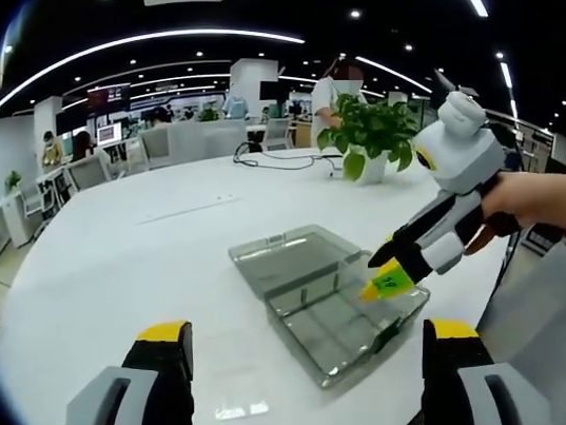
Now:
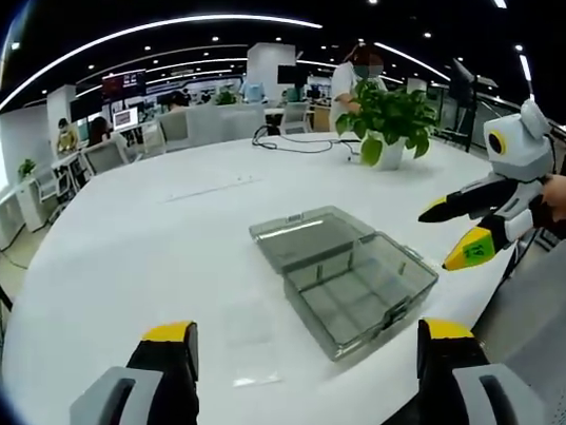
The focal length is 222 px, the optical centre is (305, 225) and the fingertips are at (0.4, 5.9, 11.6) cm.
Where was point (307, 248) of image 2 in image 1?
[290, 271]
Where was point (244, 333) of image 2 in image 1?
[226, 364]
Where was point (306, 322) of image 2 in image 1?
[291, 349]
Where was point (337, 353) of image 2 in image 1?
[325, 382]
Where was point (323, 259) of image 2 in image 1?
[307, 282]
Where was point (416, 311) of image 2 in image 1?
[409, 332]
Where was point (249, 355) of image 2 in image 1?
[234, 386]
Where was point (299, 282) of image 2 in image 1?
[283, 307]
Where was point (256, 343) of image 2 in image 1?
[240, 373]
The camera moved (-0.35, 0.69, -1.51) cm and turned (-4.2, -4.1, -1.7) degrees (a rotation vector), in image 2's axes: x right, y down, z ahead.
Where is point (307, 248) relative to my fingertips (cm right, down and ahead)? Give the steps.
Same point in image 1: (290, 271)
Lens distortion: small
With the camera's turn undone = (290, 271) rotated by (4.2, 4.1, 1.7) degrees = (305, 254)
Disparity in y = 254 - 248 = 6 px, too small to triangulate
Estimated depth ≈ 30.9 cm
Right of the camera = (x - centre x) · depth / focal length = (307 - 305) · 30.9 / 222 = 0.3 cm
Down from the camera = (y - centre y) · depth / focal length = (248 - 225) · 30.9 / 222 = 3.2 cm
From the fingertips = (right, down, depth) - fingertips = (0.3, 3.2, 30.9) - (0.4, 5.9, 11.6) = (-0.1, -2.7, 19.3) cm
Between the fingers? no
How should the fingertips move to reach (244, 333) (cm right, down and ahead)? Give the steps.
Same point in image 1: (226, 364)
Lens distortion: too large to triangulate
Estimated depth ≈ 21.9 cm
Right of the camera ≈ -6.8 cm
Down from the camera ≈ 12.0 cm
From the fingertips = (right, down, depth) - fingertips = (-6.8, 12.0, 21.9) - (0.4, 5.9, 11.6) = (-7.2, 6.1, 10.3) cm
Between the fingers? no
